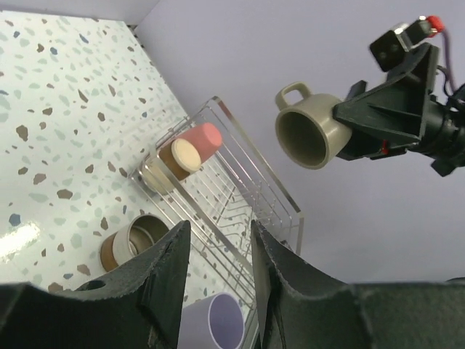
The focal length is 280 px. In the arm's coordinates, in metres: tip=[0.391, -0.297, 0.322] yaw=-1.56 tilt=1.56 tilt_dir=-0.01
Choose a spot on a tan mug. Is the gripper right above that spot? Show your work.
Tan mug: at (310, 136)
Going straight down, the gripper lands at: (14, 325)
Error right in the picture ≈ 0.109 m
Error up in the picture ≈ 0.145 m
Picture right, in the arm's axes = (cos(yaw), sin(yaw)) = (cos(-1.56), sin(-1.56)) = (0.011, -1.000)
Picture up, in the arm's axes = (-sin(yaw), cos(yaw)) = (1.000, 0.011)
Move = error right * picture right + error up * picture up = 0.109 * (0.011, -1.000) + 0.145 * (1.000, 0.011) = (0.146, -0.107) m
New position = tip + move = (0.391, -0.297) + (0.146, -0.107) = (0.537, -0.404) m
Distance to move = sqrt(0.146^2 + (-0.107)^2) = 0.181 m
Lined up (within 0.02 m)? 0.181 >= 0.02, so no
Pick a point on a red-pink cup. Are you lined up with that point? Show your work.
Red-pink cup: at (204, 136)
Going straight down, the gripper lands at: (14, 325)
Error right in the picture ≈ 0.131 m
Error up in the picture ≈ 0.317 m
Picture right, in the arm's axes = (cos(yaw), sin(yaw)) = (cos(-1.56), sin(-1.56)) = (0.011, -1.000)
Picture up, in the arm's axes = (-sin(yaw), cos(yaw)) = (1.000, 0.011)
Move = error right * picture right + error up * picture up = 0.131 * (0.011, -1.000) + 0.317 * (1.000, 0.011) = (0.318, -0.128) m
New position = tip + move = (0.391, -0.297) + (0.318, -0.128) = (0.709, -0.425) m
Distance to move = sqrt(0.318^2 + (-0.128)^2) = 0.343 m
Lined up (within 0.02 m)? 0.343 >= 0.02, so no
